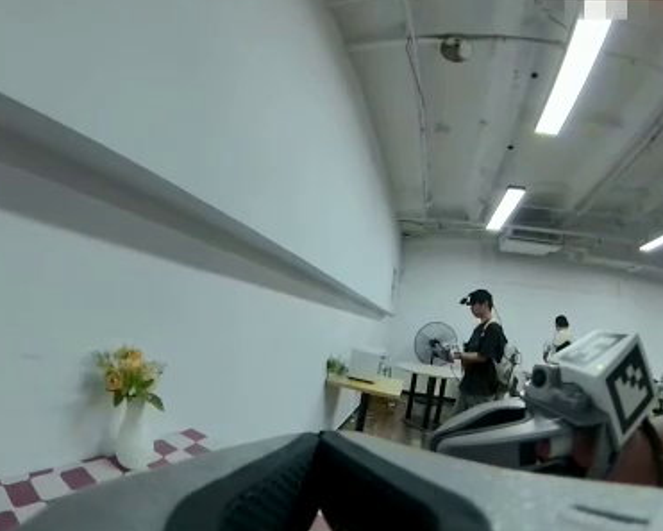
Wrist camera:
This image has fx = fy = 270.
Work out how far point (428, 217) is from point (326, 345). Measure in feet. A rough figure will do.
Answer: approximately 11 ft
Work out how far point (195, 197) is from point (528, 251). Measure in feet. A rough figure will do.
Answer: approximately 17 ft
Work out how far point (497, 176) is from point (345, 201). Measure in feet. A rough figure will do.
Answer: approximately 9 ft
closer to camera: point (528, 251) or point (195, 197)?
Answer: point (195, 197)
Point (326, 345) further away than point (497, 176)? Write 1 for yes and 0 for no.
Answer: 0
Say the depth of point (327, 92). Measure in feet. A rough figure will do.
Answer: approximately 5 ft
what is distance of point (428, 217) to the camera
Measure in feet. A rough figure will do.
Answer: approximately 15 ft
